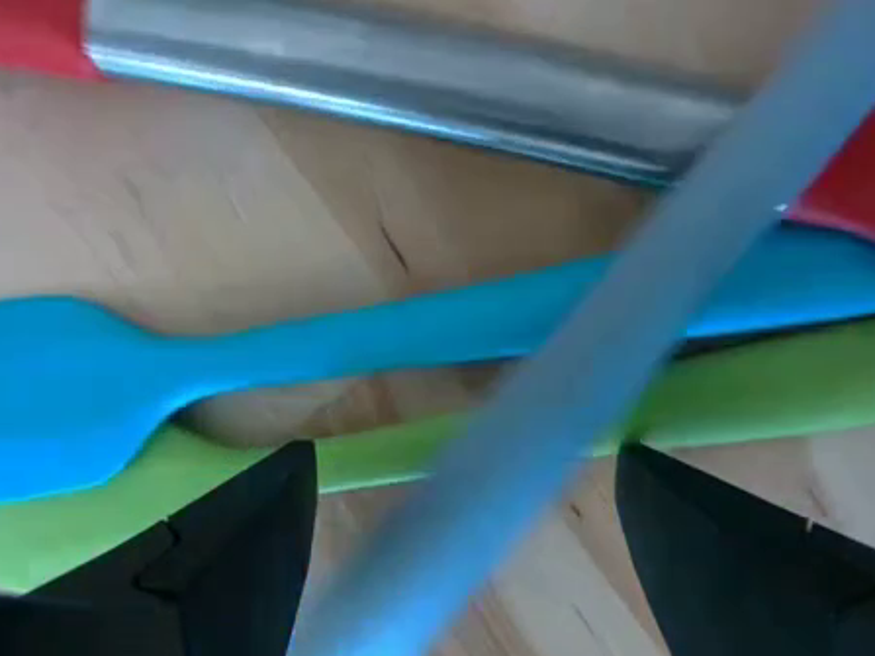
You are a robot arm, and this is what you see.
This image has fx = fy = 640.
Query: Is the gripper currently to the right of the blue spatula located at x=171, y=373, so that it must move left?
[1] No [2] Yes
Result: [2] Yes
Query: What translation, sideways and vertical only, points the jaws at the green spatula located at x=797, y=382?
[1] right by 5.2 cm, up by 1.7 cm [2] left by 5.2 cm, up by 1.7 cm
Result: [1] right by 5.2 cm, up by 1.7 cm
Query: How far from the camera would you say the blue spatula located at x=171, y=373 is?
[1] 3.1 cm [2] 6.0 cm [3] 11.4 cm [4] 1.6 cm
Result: [3] 11.4 cm
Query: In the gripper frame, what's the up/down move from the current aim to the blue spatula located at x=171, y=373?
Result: Up by 1.4 cm
